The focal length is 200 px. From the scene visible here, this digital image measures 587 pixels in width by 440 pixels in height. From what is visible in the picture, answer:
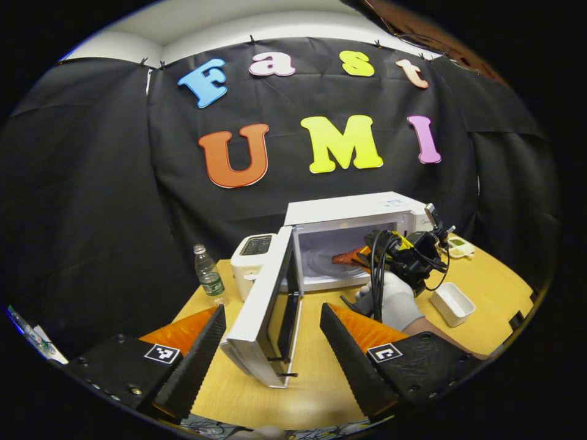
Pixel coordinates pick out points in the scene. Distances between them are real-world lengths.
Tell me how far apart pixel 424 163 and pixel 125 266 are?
4.705 feet

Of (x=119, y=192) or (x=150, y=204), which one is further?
(x=150, y=204)

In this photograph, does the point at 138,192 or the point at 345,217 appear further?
the point at 138,192

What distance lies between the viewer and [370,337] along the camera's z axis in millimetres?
90

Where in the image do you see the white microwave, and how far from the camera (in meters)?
(353, 214), 0.452 meters

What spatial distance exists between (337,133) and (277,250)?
27.28 inches

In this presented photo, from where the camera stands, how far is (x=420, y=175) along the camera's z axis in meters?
0.793

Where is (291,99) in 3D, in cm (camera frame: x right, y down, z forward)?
(0.2, -60.9, 71.6)

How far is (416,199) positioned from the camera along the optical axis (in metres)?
0.827

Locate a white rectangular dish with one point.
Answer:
(452,302)

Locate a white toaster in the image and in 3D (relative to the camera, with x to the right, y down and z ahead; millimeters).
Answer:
(253,256), at (-99, 105, 471)

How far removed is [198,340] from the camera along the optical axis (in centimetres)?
8.2

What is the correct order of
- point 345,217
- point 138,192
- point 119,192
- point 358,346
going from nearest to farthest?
1. point 358,346
2. point 345,217
3. point 119,192
4. point 138,192

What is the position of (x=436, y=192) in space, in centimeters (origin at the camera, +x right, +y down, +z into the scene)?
(75.5, -16.7, 81.5)

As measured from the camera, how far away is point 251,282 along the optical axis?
0.463 m

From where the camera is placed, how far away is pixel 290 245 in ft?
1.265

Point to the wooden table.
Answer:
(317, 384)

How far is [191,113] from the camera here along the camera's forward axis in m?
0.683

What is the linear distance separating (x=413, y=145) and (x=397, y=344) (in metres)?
0.991

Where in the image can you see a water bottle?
[209,278]

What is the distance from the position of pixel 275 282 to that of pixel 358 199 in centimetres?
47.7

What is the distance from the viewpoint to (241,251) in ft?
1.705

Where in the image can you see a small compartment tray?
(459, 246)
